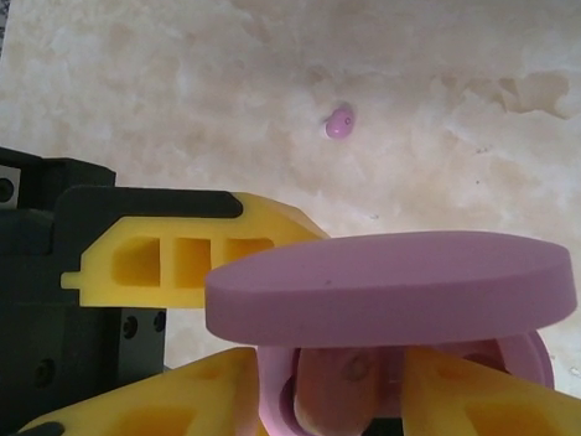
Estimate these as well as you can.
> If a hook dragged the lid horizontally until it lined up with the picture's centre, would it move right or left?
a. left b. right
a
> Someone ordered these by distance from the lens, farthest first: the purple bud at (340, 122), then the pale pink bud at (330, 390). Is that wrong or correct?
a. wrong b. correct
b
> A helper must lay a rope straight from the camera to one object. Which requires the shortest rope, the purple bud at (340, 122) or the lid?
a. the purple bud b. the lid
b
